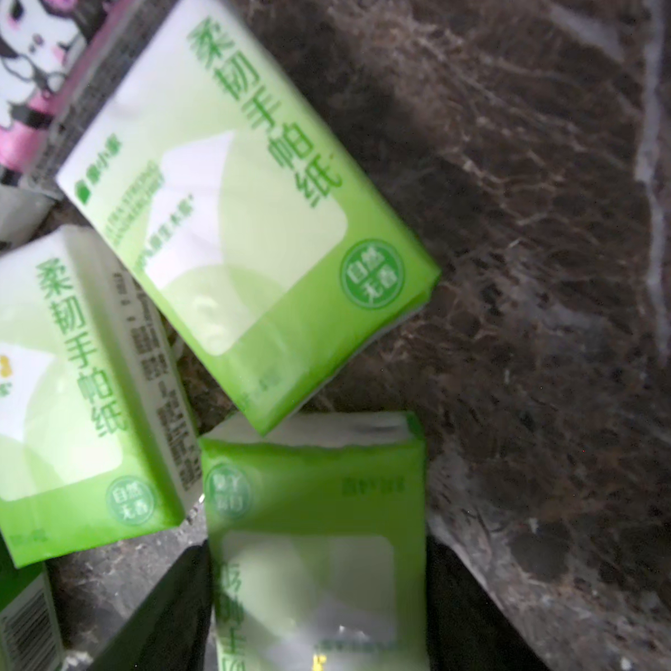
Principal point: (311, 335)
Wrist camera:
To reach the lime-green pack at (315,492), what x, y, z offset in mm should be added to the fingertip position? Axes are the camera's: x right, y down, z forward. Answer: [0, -21, -14]
